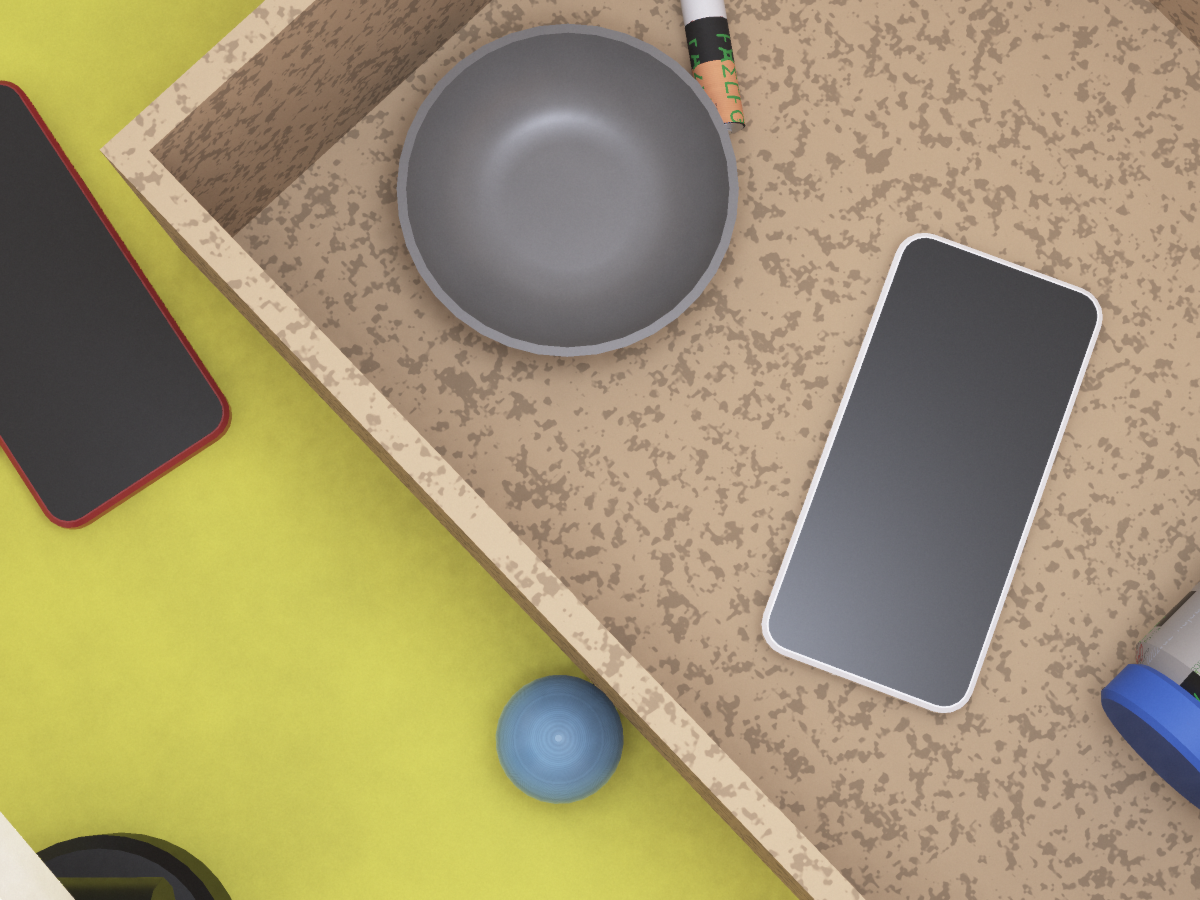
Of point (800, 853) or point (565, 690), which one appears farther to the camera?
point (565, 690)

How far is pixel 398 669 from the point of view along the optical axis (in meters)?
0.719

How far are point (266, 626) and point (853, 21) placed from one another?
27.8 cm

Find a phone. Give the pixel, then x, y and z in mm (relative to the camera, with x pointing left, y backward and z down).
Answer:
(932,473), at (-106, -717, 8)

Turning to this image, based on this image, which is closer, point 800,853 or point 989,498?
point 800,853

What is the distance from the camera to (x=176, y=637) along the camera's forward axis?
2.365 feet

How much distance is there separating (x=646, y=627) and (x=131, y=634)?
16.6 cm

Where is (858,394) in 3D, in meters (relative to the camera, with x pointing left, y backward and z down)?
(-0.083, -0.721, -0.018)

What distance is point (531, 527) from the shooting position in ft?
2.372

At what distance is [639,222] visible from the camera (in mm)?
733

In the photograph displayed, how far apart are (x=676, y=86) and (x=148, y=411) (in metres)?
0.200

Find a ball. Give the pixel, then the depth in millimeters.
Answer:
(559,739), 677 millimeters

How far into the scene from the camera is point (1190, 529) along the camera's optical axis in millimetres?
723

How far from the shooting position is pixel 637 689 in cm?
59.9

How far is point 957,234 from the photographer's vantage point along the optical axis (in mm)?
737

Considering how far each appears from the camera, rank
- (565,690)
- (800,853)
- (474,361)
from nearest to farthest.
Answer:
1. (800,853)
2. (565,690)
3. (474,361)

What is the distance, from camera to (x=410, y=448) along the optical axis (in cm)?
60.8

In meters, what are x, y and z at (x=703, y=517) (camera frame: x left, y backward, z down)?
(-0.033, -0.723, 0.022)

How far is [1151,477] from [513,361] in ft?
0.689
